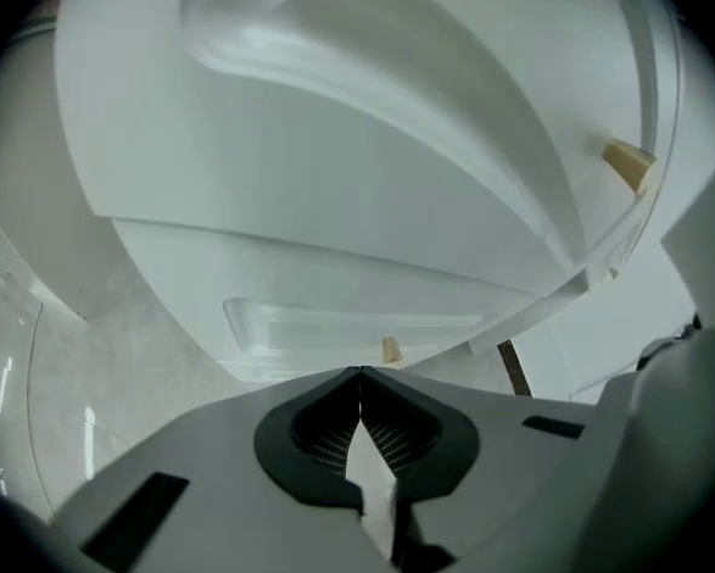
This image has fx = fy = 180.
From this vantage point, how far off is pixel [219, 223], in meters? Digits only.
0.061

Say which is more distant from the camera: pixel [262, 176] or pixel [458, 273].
pixel [458, 273]

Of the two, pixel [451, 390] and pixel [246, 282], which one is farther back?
pixel [246, 282]

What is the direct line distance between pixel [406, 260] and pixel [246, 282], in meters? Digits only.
0.088

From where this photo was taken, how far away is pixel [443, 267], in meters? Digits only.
0.090

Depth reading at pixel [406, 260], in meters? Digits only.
0.080

